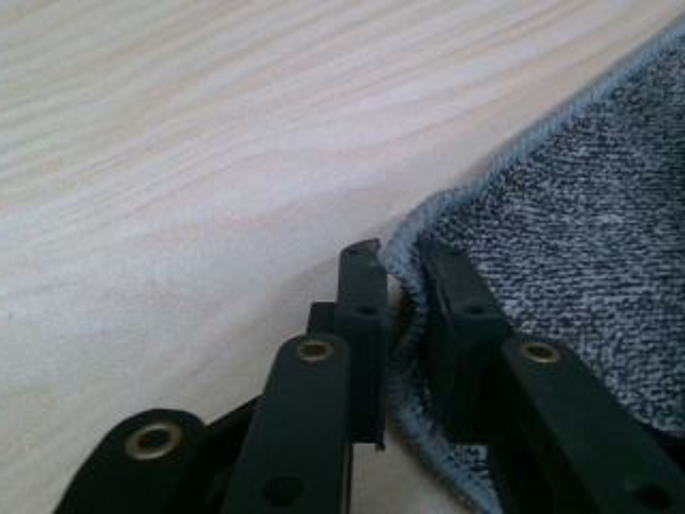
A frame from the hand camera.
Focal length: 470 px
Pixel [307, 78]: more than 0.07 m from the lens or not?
Yes

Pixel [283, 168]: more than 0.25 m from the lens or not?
No

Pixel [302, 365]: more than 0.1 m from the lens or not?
No

